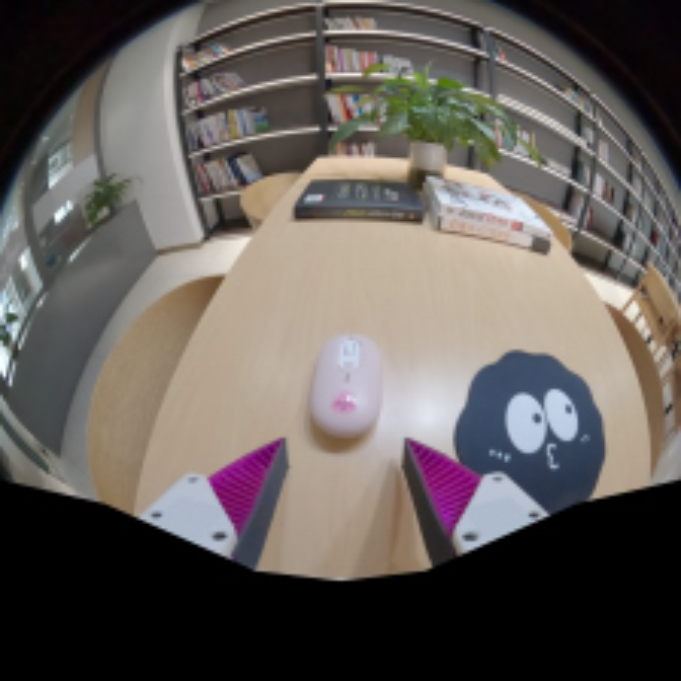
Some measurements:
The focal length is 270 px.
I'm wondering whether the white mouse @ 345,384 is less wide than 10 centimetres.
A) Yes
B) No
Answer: A)
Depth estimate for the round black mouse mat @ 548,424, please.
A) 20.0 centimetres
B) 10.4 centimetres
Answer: A)
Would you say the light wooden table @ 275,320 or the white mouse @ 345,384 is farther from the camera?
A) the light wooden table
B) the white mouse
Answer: A)
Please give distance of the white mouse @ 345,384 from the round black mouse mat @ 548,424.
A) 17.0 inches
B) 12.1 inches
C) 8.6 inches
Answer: C)
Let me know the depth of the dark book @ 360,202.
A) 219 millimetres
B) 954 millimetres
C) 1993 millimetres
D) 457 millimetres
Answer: D)
